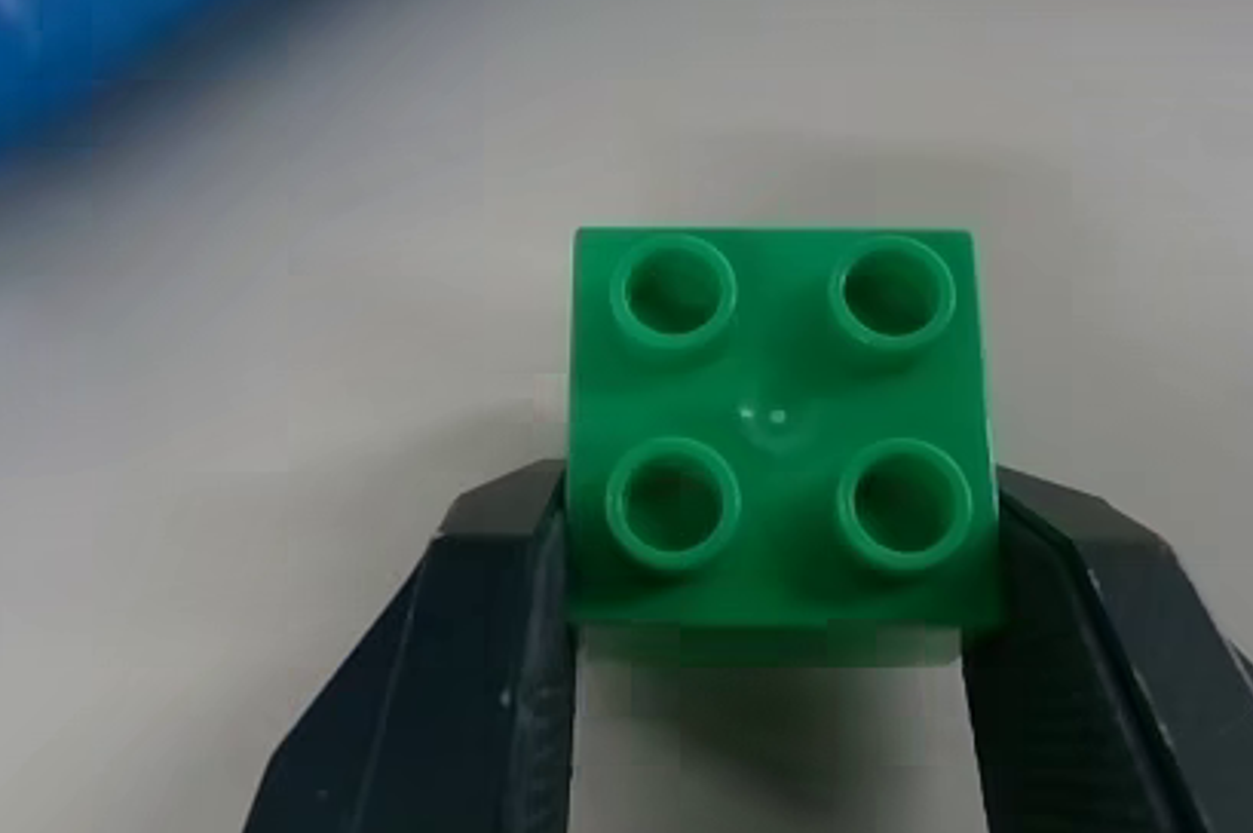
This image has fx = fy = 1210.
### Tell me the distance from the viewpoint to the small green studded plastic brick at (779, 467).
9.0 cm.

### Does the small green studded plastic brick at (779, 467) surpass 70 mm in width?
No.

